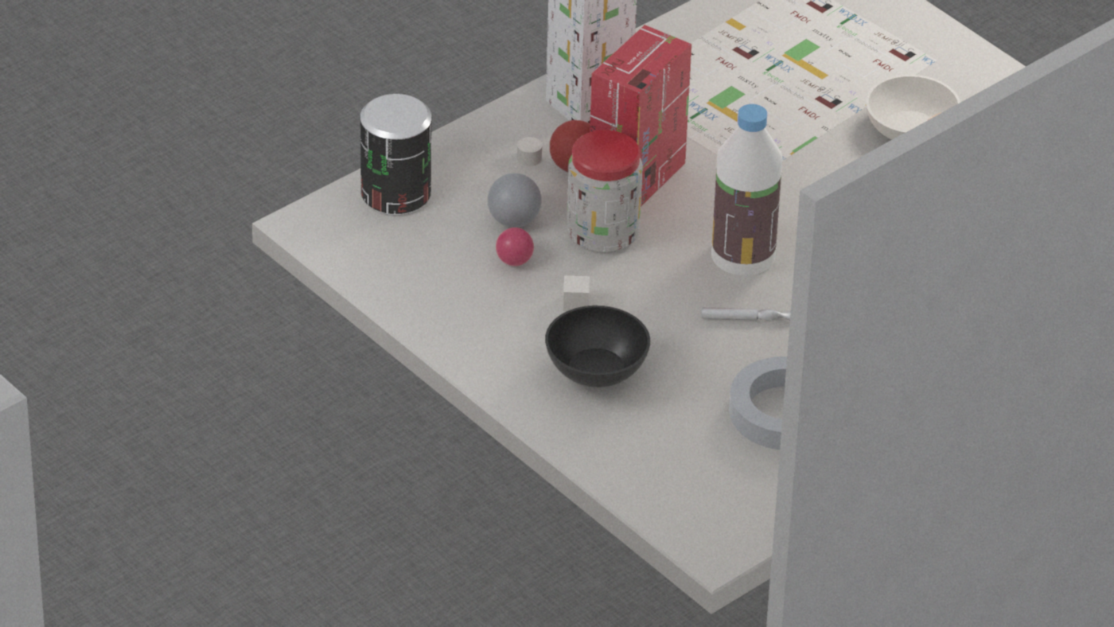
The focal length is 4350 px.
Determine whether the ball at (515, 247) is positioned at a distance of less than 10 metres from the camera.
Yes.

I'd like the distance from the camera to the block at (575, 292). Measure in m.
4.44

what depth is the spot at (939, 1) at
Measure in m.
5.90

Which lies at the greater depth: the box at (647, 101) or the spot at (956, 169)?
box at (647, 101)

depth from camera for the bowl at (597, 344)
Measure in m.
4.41

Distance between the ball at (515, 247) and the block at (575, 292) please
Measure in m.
0.09

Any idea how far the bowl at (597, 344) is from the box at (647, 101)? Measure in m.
0.27

